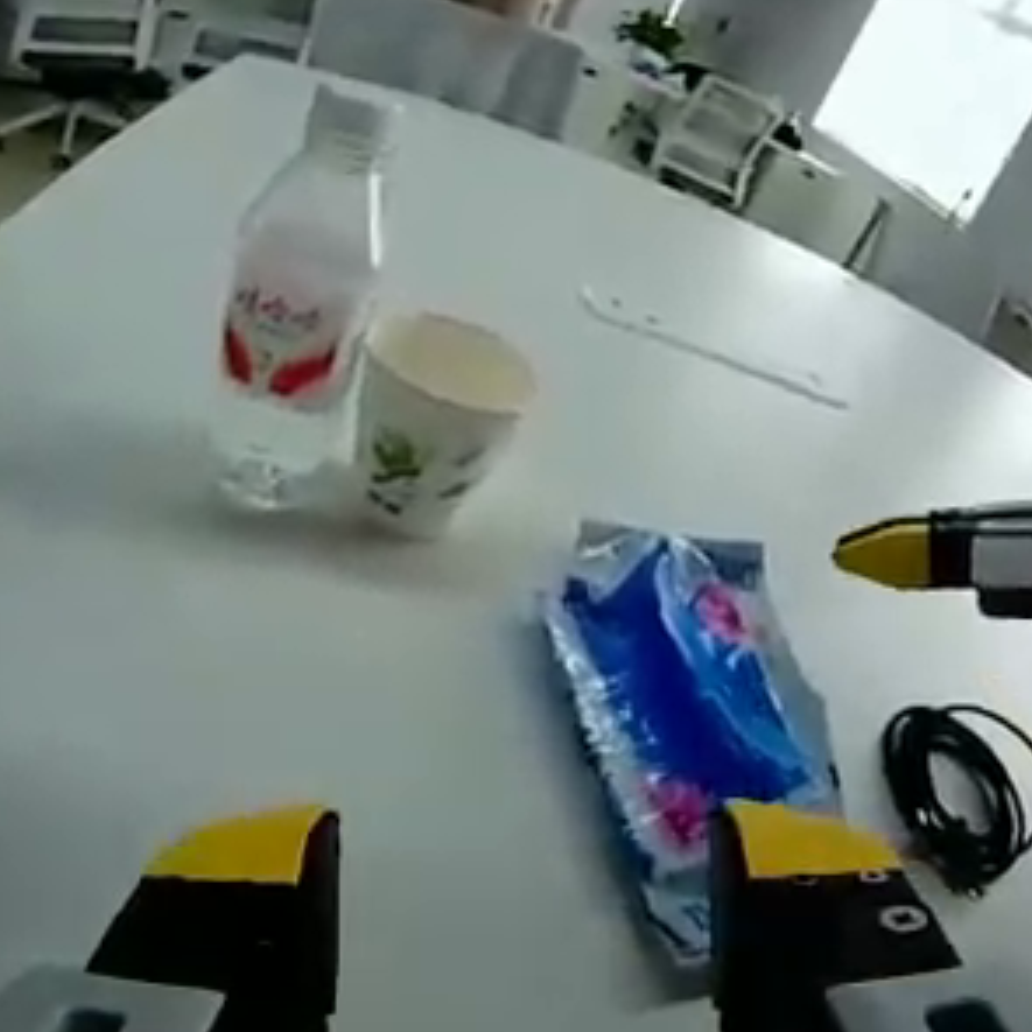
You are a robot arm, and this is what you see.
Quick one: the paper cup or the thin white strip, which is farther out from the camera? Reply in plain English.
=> Looks like the thin white strip.
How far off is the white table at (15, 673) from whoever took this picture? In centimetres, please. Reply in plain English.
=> Looks like 20.3 cm.
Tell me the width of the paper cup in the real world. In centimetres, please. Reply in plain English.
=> 6.0 cm or so.
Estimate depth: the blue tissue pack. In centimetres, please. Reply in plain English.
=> Around 27.2 cm.
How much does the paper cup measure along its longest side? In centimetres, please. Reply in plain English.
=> It's about 9.4 cm long.
